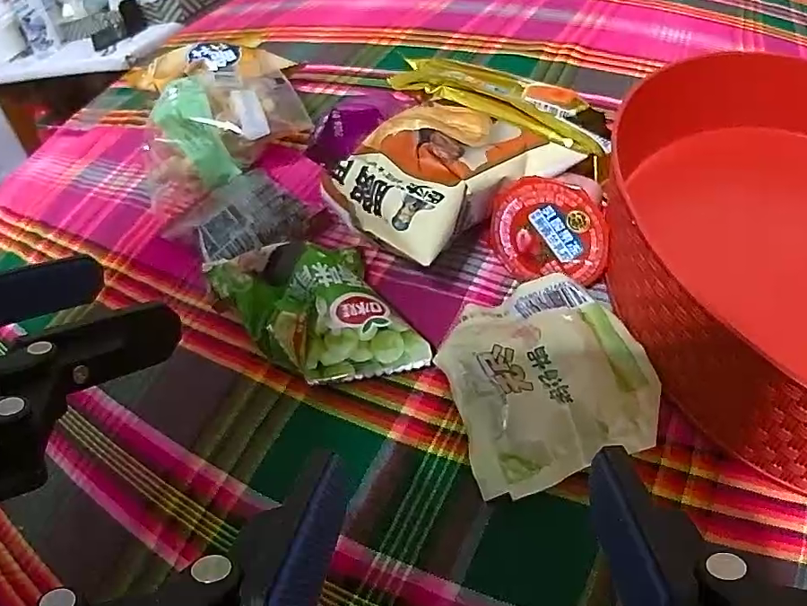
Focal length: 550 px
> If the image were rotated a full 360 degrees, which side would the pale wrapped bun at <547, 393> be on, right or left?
right
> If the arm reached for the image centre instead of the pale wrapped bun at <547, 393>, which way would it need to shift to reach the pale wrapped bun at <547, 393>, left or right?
right
